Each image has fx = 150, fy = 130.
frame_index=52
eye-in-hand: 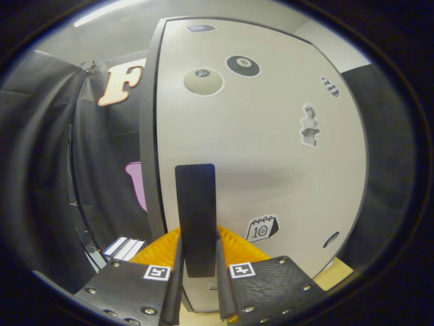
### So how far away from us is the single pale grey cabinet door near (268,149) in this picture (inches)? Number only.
5.3

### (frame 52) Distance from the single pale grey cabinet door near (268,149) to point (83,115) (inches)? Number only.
33.2

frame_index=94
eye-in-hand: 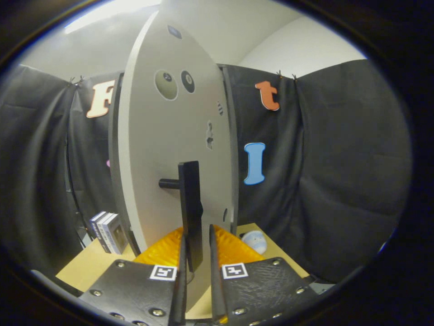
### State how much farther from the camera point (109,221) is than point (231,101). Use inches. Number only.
3.9

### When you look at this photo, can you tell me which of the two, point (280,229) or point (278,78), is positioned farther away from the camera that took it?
point (280,229)

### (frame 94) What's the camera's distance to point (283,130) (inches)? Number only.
39.4

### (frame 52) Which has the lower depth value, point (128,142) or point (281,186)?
point (281,186)

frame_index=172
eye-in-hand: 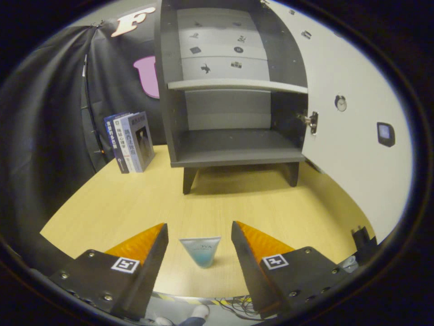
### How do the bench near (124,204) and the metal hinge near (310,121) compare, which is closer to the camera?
metal hinge

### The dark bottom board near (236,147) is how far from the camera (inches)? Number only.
16.6

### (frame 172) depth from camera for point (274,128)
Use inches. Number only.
21.7

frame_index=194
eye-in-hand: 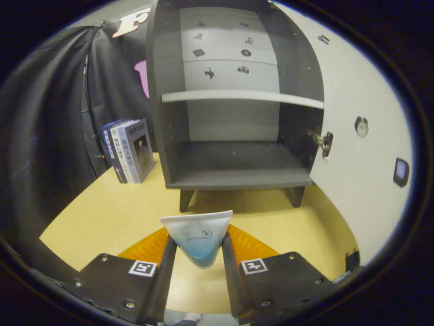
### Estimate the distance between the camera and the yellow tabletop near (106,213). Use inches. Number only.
14.3

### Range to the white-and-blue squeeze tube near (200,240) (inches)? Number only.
4.1

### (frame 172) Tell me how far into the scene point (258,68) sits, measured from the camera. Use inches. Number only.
18.2

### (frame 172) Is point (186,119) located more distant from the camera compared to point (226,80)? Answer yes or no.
Yes

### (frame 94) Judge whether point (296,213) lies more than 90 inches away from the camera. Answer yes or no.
No

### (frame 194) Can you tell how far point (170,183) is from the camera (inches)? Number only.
12.4

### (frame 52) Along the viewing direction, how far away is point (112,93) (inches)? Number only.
19.8

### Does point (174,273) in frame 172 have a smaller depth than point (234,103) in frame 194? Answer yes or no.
Yes

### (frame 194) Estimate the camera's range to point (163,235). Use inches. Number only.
4.2

